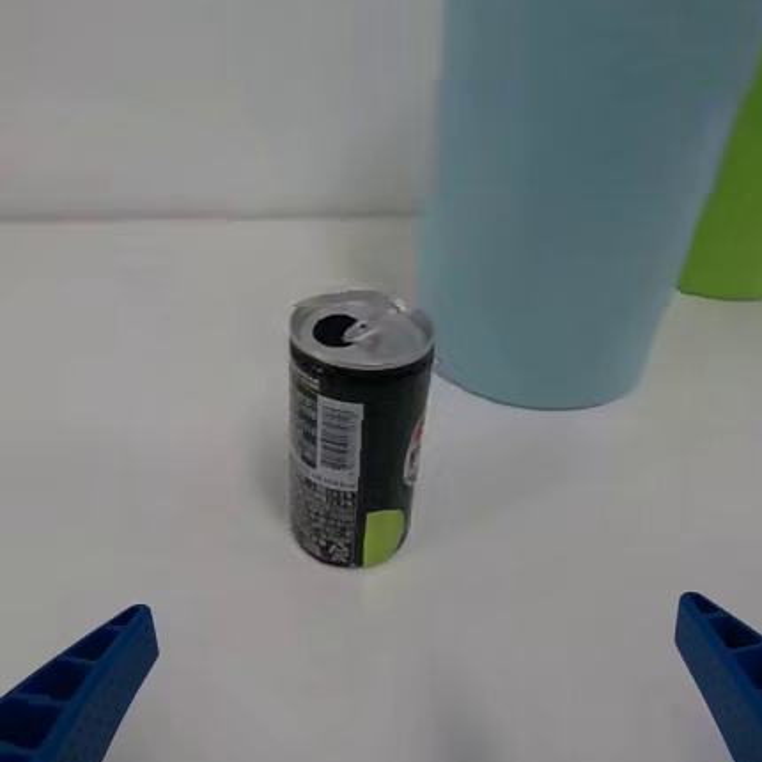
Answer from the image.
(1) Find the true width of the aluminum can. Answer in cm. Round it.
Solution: 5cm
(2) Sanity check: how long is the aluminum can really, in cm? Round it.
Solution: 11cm
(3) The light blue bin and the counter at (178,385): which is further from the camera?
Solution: The counter
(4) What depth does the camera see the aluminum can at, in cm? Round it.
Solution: 25cm
